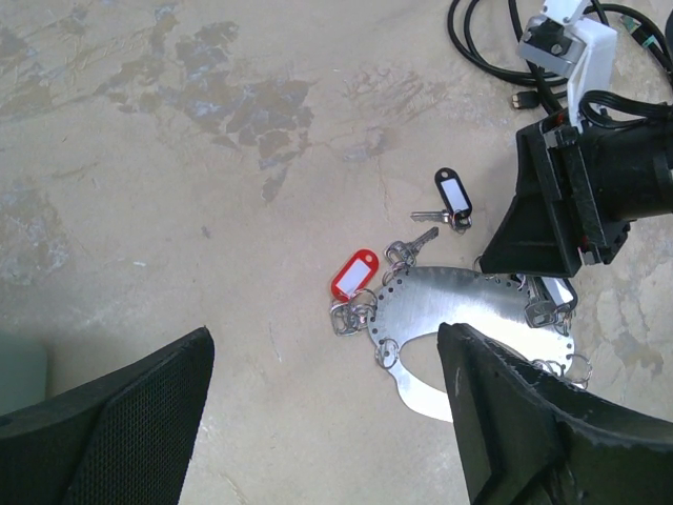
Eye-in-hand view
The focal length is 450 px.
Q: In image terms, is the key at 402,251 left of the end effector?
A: no
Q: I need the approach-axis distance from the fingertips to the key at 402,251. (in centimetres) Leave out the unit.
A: 17.0
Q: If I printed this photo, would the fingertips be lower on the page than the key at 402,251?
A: yes
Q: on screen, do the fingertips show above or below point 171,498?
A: above
